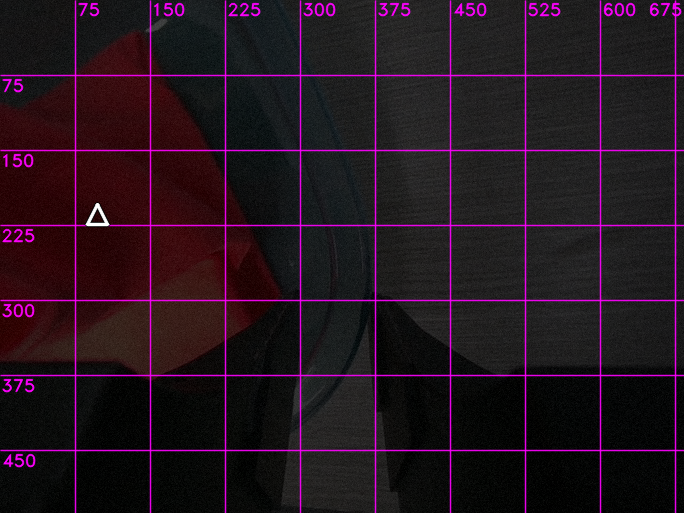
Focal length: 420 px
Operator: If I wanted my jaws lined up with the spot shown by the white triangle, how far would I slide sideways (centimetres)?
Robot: left 11.0 cm
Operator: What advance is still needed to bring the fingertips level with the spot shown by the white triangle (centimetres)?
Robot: 5.4 cm
